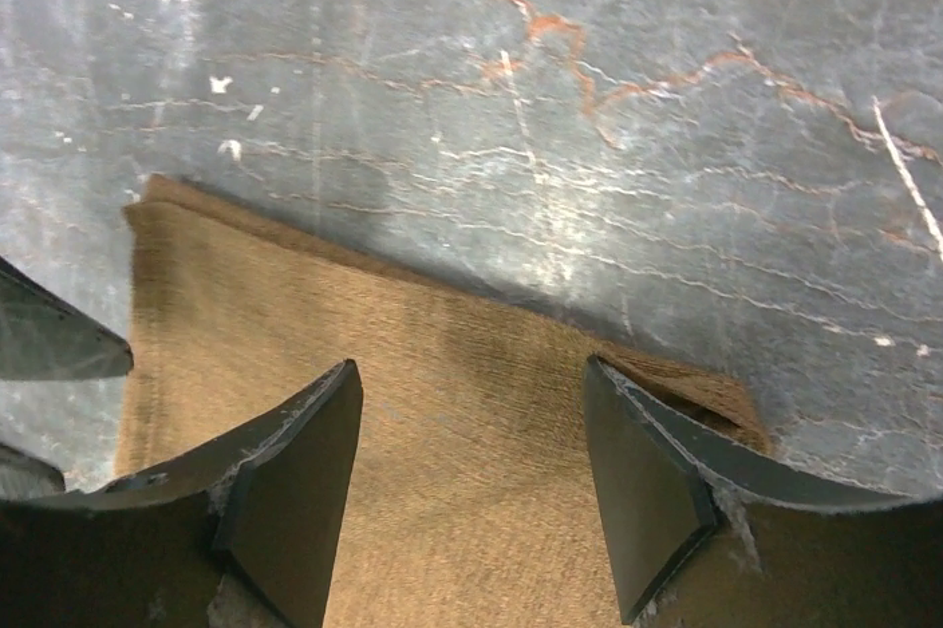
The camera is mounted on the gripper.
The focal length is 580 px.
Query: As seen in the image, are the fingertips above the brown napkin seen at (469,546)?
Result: Yes.
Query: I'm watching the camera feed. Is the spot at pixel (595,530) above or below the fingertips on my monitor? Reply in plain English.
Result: The spot at pixel (595,530) appears below the fingertips in the frame.
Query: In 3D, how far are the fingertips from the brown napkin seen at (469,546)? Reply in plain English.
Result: Measured from the fingertips, the brown napkin is 7.4 cm away.
